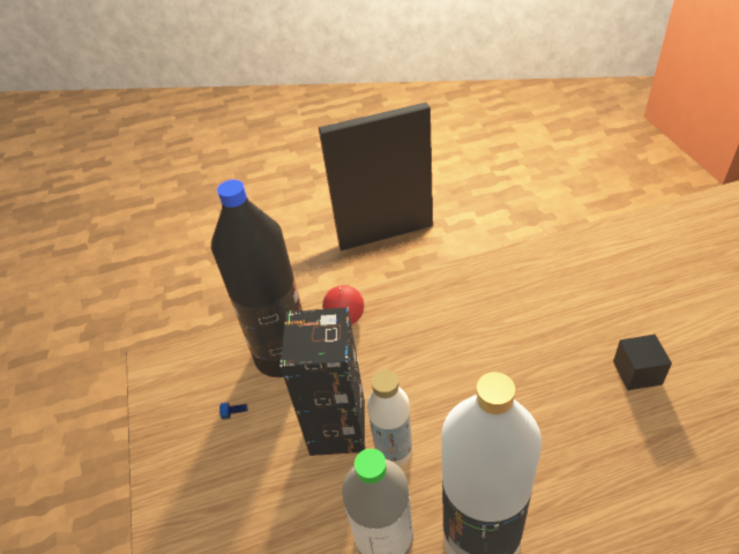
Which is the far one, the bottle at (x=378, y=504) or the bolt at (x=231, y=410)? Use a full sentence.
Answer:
Of the bottle at (x=378, y=504) and the bolt at (x=231, y=410), the one with the larger depth is the bolt.
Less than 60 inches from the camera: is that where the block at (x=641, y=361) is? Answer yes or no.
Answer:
yes
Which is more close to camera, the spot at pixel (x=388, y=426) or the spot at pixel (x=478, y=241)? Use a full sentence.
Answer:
Comparing the spot at pixel (x=388, y=426) and the spot at pixel (x=478, y=241), the smaller distance from the camera belongs to the spot at pixel (x=388, y=426).
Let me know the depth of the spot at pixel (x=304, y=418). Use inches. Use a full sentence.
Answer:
Relative to the camera, the spot at pixel (x=304, y=418) sits at a depth of 29.3 inches.
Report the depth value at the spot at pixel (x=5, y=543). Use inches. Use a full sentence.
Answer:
In camera coordinates, the spot at pixel (x=5, y=543) has a depth of 67.1 inches.
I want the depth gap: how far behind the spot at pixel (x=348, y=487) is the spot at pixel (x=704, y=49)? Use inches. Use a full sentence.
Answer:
The camera's distance to the spot at pixel (x=704, y=49) is greater than its distance to the spot at pixel (x=348, y=487) by 67.2 inches.
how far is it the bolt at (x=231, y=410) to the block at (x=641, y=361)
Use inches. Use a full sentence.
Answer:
The Euclidean distance from the bolt at (x=231, y=410) to the block at (x=641, y=361) measures 21.7 inches.
